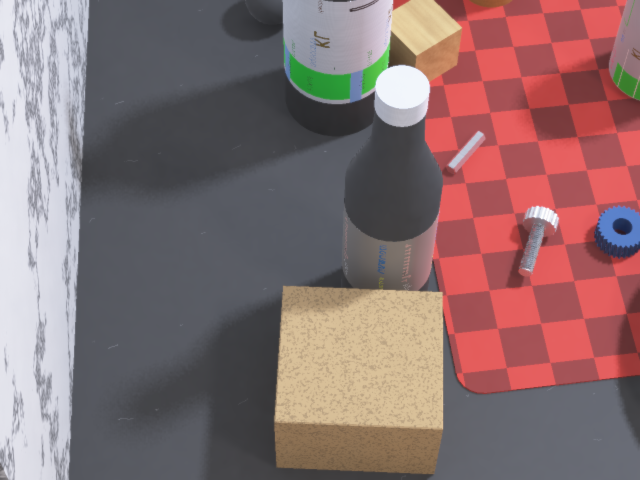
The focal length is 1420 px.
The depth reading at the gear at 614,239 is 987 mm.
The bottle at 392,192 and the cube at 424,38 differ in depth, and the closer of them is the bottle.
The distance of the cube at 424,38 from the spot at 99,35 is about 255 mm.
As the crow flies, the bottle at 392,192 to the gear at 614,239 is 223 mm.
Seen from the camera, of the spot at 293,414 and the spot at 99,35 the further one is the spot at 99,35.
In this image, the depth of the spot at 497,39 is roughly 1099 mm.
